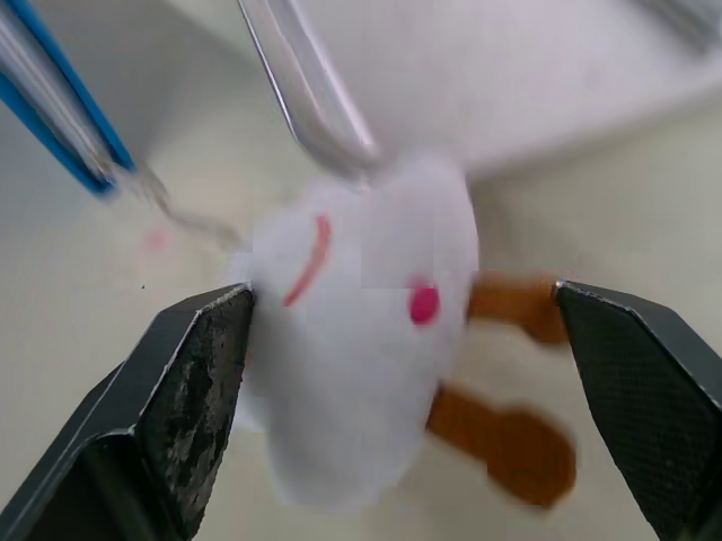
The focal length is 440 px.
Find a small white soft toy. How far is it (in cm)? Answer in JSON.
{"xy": [361, 337], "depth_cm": 9.2}
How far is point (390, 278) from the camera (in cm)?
9.0
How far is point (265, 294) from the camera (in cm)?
10.1
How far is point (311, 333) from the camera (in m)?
0.094
